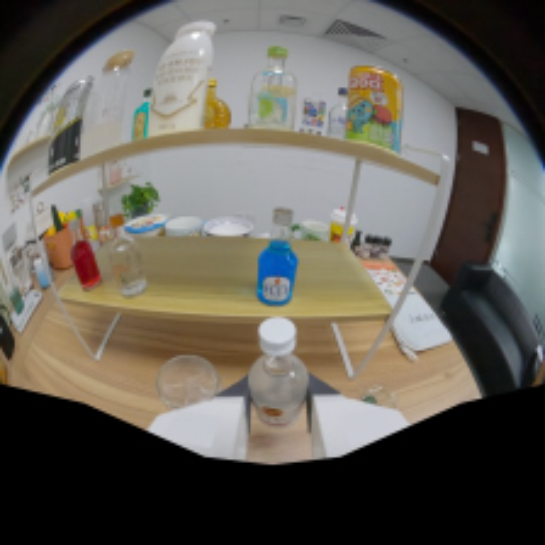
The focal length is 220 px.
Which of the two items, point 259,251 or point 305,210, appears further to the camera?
point 305,210

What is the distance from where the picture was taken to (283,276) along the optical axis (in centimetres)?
20.4

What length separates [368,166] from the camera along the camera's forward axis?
1774 millimetres

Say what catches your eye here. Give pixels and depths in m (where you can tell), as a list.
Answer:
- top shelf [244, 137]: 0.121 m
- clear glass bottle [125, 263]
- table [110, 366]: 0.272 m
- tall white jug [183, 83]
- yellow can [371, 108]: 0.120 m
- red bottle [83, 261]

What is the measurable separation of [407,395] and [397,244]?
2.466 meters

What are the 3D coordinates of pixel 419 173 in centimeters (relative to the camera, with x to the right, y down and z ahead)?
(12.8, -8.7, 13.5)

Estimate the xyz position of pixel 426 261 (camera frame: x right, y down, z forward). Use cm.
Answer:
(219.5, -17.8, 243.6)

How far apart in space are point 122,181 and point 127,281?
1413 mm

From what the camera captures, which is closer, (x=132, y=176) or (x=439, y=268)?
(x=132, y=176)

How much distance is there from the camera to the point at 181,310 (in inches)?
8.15

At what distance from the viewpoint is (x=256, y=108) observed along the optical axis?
128mm

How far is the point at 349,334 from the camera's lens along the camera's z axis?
1.327ft

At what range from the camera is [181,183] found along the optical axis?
5.814ft

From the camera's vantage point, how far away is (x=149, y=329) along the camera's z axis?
0.366 meters

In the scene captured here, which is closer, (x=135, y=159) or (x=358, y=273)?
(x=358, y=273)

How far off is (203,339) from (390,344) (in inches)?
14.89

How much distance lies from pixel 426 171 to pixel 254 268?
23.8 centimetres

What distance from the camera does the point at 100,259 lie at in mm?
279
